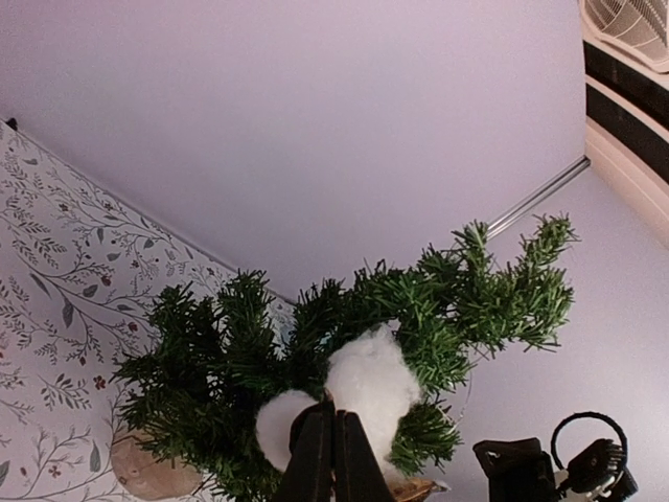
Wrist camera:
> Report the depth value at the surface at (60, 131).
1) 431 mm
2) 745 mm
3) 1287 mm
1
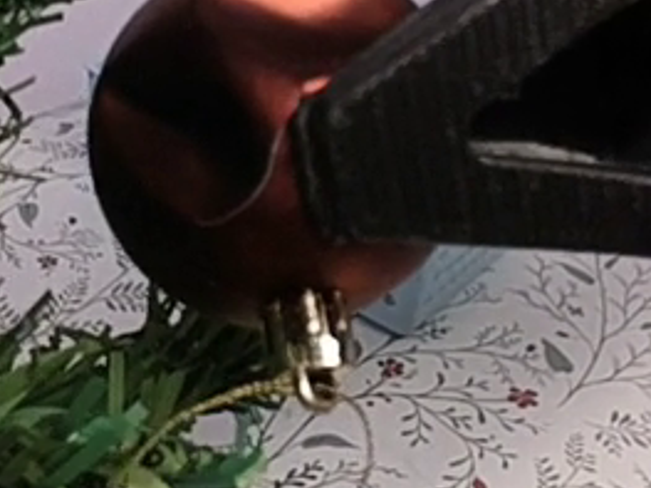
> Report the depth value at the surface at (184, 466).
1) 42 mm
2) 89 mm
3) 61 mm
2
